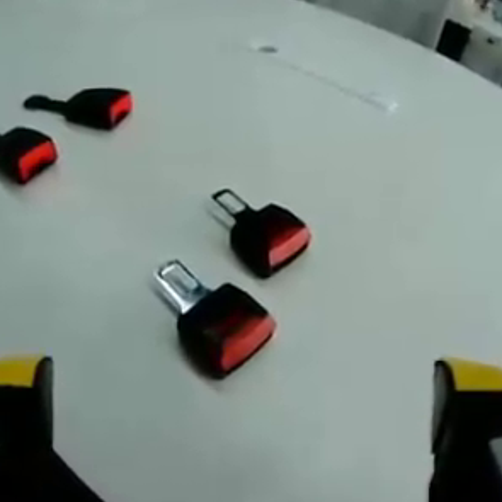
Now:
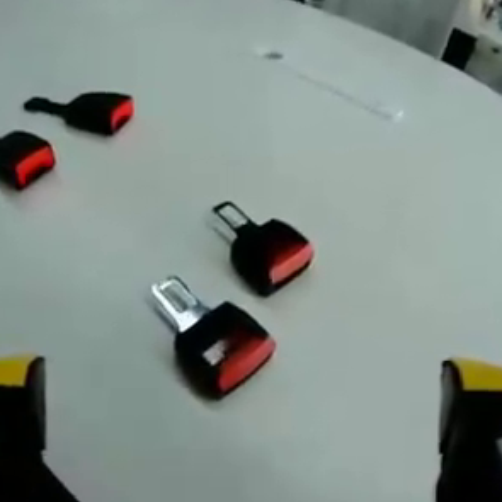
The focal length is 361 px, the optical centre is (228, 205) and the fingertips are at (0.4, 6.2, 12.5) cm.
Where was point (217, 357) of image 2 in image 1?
[219, 337]
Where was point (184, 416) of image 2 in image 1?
[187, 396]
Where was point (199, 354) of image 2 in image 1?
[202, 335]
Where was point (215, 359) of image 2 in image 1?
[217, 339]
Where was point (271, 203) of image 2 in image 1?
[268, 189]
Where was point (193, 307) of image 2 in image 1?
[194, 289]
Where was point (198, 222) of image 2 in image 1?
[197, 208]
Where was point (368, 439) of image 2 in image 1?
[367, 420]
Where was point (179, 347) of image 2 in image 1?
[181, 329]
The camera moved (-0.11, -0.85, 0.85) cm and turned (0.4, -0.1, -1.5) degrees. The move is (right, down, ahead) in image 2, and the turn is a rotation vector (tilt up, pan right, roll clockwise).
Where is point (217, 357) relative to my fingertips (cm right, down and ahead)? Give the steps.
Same point in image 1: (219, 337)
Lens distortion: too large to triangulate
Depth by eye ≈ 19.4 cm
Right of the camera ≈ -0.6 cm
Down from the camera ≈ 8.7 cm
Offset = (right, down, depth) - fingertips = (-0.6, 8.7, 19.4) - (0.4, 6.2, 12.5) = (-1.0, 2.5, 6.9) cm
Between the fingers? no
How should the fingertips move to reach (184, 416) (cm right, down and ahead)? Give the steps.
Same point in image 1: (187, 396)
Lens distortion: too large to triangulate
Depth by eye ≈ 18.8 cm
Right of the camera ≈ -2.6 cm
Down from the camera ≈ 12.6 cm
Offset = (right, down, depth) - fingertips = (-2.6, 12.6, 18.8) - (0.4, 6.2, 12.5) = (-3.0, 6.4, 6.3) cm
Between the fingers? no
